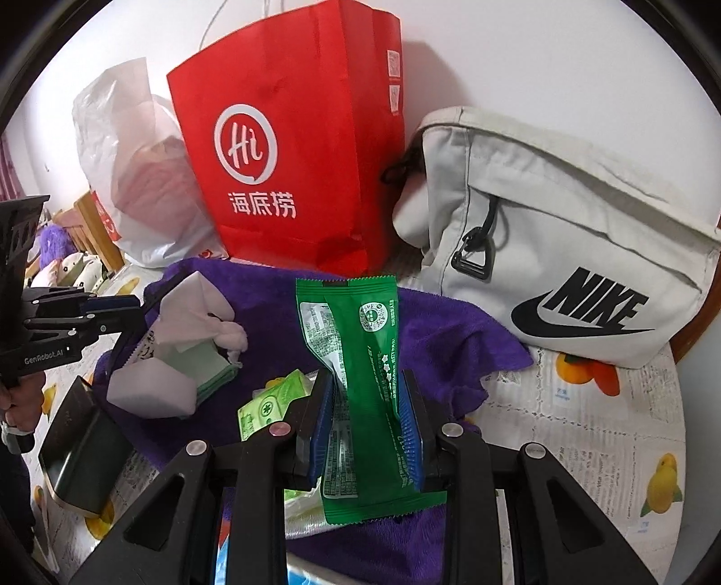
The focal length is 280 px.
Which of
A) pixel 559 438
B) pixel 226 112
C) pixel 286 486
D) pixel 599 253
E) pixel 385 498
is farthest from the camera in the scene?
pixel 226 112

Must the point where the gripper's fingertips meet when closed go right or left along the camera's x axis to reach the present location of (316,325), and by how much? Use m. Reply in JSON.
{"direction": "left", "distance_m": 0.023}

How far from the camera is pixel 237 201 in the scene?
267 millimetres

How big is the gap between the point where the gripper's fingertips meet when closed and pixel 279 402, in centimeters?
5.4

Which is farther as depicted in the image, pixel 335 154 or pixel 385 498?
pixel 335 154

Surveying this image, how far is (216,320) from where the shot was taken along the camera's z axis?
23.9cm

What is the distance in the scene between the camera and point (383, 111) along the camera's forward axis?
0.655ft

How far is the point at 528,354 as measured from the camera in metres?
0.20

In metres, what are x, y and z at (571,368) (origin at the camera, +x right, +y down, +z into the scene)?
(0.193, 0.059, 0.205)

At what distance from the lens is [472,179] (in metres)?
0.18

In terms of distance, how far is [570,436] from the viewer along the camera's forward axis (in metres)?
0.16

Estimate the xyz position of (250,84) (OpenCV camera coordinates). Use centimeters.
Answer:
(-9.7, -18.6, 16.2)

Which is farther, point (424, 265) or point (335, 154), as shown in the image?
point (424, 265)

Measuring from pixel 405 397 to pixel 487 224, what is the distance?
0.481ft

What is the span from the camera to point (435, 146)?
0.18m

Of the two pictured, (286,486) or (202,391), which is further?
(202,391)

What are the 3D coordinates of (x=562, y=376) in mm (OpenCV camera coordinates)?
(179, 64, 201)

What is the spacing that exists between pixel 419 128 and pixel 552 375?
9.54 inches

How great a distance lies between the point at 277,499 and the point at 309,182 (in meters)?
0.23

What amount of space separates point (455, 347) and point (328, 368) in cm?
11.4

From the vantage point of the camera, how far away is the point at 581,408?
17.7 centimetres

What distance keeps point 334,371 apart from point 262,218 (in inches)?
8.59

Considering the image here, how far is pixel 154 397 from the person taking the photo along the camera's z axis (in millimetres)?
145

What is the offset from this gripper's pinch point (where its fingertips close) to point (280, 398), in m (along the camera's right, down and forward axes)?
(-0.050, 0.016, 0.016)

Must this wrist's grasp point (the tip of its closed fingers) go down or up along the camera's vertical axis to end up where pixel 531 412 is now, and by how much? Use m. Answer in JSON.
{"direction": "down", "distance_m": 0.050}

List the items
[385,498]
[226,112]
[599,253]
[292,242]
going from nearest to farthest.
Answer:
[385,498]
[599,253]
[226,112]
[292,242]
